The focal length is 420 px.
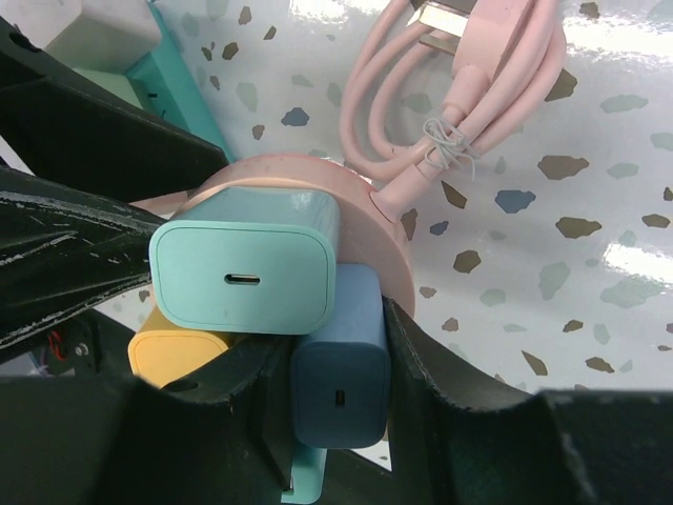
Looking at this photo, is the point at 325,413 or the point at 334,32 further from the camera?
the point at 334,32

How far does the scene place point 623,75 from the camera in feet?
0.568

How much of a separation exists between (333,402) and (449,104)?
10.3 cm

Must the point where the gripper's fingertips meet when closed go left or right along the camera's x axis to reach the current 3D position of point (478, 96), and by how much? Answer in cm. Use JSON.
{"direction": "right", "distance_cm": 4.6}

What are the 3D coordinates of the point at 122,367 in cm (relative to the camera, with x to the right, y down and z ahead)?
(-23.3, 11.4, 43.0)

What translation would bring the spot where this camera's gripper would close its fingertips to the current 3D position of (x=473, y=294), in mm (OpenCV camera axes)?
(75, 2, 85)

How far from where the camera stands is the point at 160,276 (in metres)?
0.095

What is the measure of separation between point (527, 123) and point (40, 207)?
0.641 ft

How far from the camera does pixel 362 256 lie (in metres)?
0.142

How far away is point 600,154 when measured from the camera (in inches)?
7.32

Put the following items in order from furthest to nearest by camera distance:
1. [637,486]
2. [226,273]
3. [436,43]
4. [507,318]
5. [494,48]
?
[507,318], [436,43], [494,48], [226,273], [637,486]

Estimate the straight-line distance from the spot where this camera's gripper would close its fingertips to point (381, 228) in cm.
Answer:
3.3

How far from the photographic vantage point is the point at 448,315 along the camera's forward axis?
0.246 metres

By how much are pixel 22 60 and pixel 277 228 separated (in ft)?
0.385

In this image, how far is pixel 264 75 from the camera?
9.83 inches

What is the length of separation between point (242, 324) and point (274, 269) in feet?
0.055

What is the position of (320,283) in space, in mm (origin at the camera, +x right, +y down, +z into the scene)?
(-6, 6, 96)

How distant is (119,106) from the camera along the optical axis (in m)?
0.149

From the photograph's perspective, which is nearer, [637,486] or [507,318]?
[637,486]

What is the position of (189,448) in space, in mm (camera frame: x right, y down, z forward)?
(-19, 24, 51)

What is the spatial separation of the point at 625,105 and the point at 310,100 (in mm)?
158

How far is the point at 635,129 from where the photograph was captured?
17.7cm

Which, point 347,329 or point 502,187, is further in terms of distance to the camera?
point 502,187

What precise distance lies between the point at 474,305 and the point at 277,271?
17.0 centimetres

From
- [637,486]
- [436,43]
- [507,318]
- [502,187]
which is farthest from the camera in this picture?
[507,318]

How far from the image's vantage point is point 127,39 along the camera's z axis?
22.1cm

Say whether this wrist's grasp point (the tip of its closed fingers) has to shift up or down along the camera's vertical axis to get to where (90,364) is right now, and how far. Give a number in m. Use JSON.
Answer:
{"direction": "down", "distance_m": 0.097}
